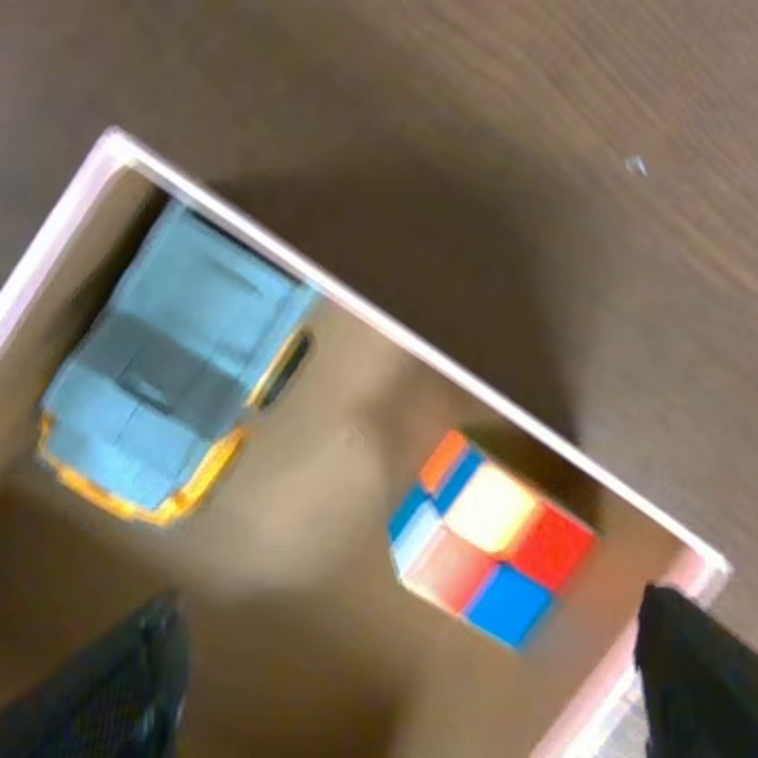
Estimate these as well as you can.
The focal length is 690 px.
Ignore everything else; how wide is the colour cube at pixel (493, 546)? ~6.5 centimeters
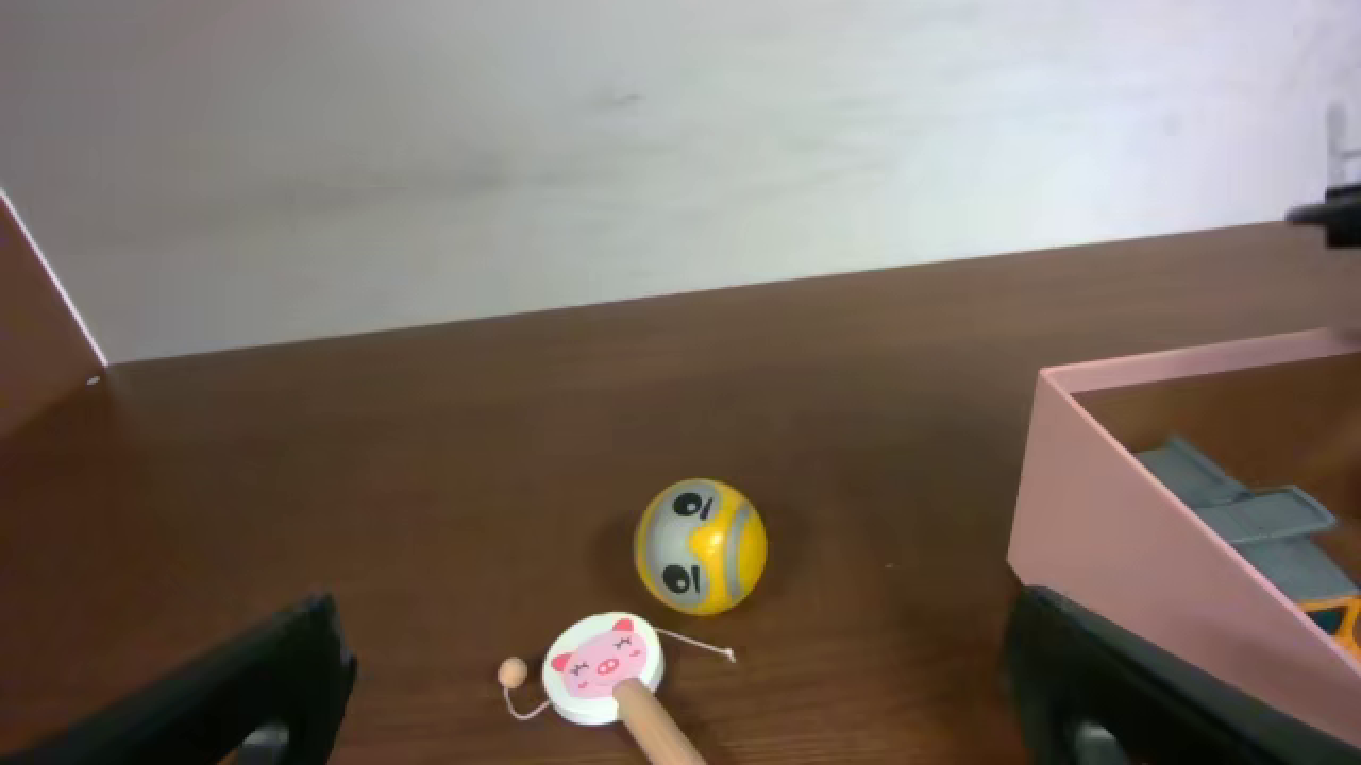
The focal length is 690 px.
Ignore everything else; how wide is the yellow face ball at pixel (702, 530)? ~5.5 centimeters
